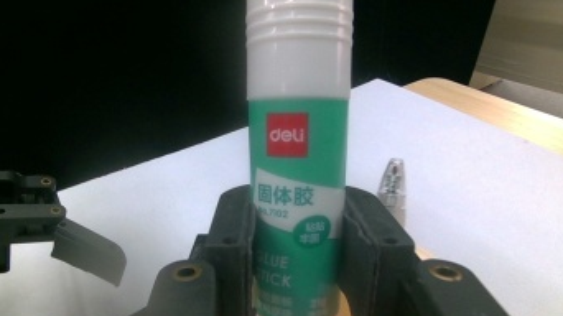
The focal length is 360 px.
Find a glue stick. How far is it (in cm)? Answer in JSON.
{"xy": [297, 25], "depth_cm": 7.8}
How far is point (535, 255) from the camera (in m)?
0.23
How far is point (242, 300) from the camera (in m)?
0.08
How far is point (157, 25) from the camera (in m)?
0.71
